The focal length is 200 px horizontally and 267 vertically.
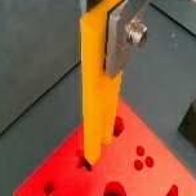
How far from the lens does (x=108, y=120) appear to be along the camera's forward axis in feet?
0.683

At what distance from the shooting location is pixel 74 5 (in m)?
0.477

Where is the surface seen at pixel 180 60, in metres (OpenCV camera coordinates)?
(0.211, -0.074, 0.526)

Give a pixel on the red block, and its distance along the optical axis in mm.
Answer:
(125, 194), 320 mm

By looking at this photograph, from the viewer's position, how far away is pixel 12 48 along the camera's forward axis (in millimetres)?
403

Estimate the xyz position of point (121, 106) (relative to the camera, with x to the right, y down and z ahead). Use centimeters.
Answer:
(4.5, 1.2, 39.1)

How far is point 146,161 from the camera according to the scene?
1.160ft

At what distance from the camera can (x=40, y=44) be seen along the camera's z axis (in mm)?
437

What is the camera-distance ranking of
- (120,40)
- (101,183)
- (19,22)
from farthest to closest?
(19,22)
(101,183)
(120,40)

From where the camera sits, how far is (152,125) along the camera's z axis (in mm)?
434

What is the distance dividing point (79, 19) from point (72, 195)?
0.310m

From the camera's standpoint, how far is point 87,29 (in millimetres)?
119

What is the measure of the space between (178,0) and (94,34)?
55.8 cm

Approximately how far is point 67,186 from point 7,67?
218mm

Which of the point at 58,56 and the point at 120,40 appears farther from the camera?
the point at 58,56

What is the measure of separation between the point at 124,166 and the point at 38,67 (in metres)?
0.243

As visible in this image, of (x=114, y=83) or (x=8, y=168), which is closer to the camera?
(x=114, y=83)

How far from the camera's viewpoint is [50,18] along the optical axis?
0.446 metres
